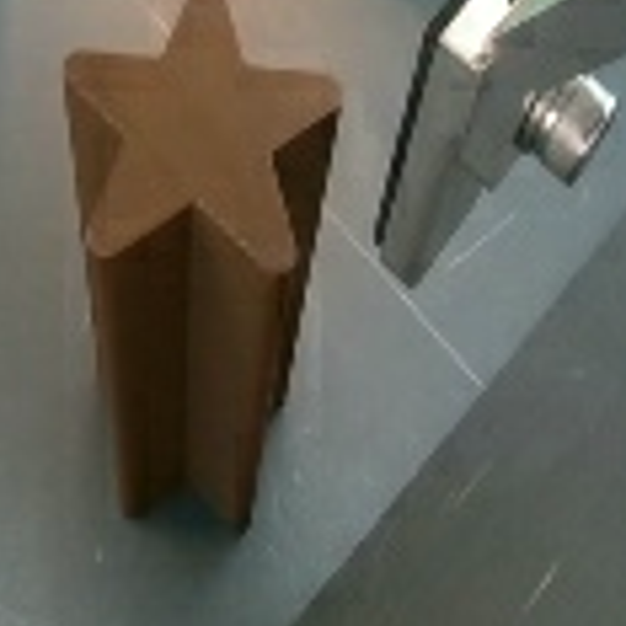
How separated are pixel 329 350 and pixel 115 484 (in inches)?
2.71

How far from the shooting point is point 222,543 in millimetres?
227

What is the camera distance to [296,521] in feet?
0.763

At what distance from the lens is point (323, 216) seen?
0.885ft

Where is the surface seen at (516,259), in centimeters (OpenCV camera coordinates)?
(6.2, -1.3, 27.4)

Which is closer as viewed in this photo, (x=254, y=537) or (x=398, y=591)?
(x=398, y=591)

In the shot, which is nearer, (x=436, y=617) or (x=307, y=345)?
(x=436, y=617)

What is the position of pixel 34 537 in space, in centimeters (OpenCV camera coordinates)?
(-7.4, 4.5, 21.9)

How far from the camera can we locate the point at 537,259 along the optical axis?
0.275 m

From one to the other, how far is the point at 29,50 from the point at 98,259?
0.166 metres

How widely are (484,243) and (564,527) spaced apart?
0.093 metres

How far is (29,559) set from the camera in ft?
0.713

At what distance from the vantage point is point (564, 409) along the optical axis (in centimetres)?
22.3

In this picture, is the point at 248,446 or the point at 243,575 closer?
the point at 248,446

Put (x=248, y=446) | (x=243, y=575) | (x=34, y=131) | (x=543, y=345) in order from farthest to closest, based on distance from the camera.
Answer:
(x=34, y=131) > (x=543, y=345) > (x=243, y=575) > (x=248, y=446)

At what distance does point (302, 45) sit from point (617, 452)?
14.9 cm

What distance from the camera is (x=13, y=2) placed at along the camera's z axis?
286 mm

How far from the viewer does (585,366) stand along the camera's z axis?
231mm

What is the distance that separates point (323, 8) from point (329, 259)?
0.082 meters

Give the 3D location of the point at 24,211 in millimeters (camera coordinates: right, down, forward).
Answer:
(-91, -24, 255)

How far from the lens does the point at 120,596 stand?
0.716 feet

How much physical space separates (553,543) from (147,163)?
0.109 m

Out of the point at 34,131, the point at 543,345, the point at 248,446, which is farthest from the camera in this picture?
the point at 34,131
